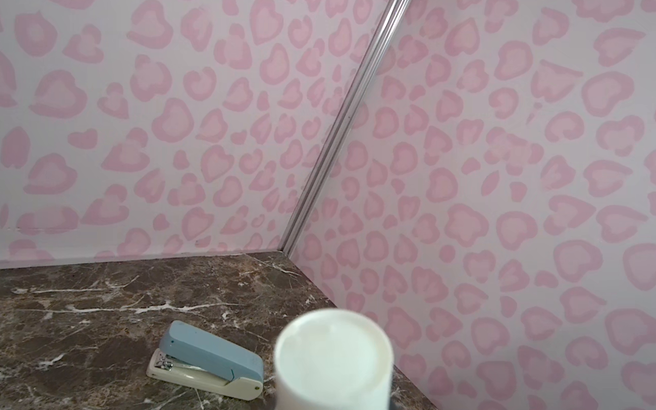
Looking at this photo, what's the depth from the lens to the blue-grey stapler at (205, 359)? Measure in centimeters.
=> 43.9 centimeters.
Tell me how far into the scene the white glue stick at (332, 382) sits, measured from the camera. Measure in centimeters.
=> 6.0 centimeters.
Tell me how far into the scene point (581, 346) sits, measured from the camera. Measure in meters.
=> 0.593 meters.
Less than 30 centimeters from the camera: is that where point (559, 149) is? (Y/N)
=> N.
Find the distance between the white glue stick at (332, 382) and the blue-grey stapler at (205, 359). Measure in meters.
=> 0.442 meters.
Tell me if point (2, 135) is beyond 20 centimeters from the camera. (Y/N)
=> Y.
